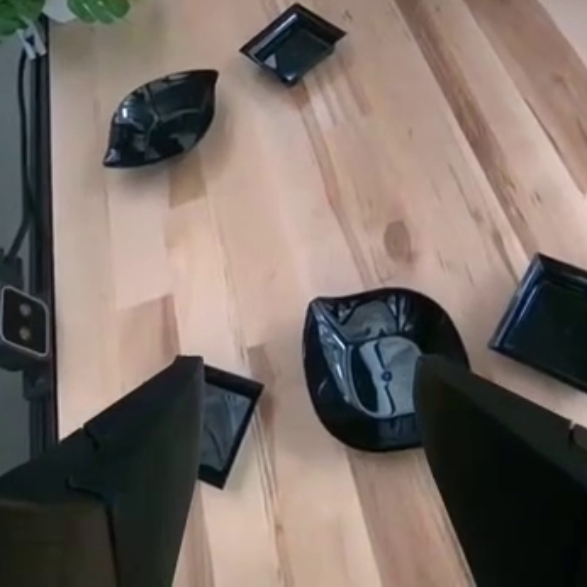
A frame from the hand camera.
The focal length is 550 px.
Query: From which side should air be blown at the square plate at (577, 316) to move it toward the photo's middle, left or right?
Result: Right
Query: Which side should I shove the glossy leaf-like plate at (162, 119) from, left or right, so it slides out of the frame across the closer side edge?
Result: Right
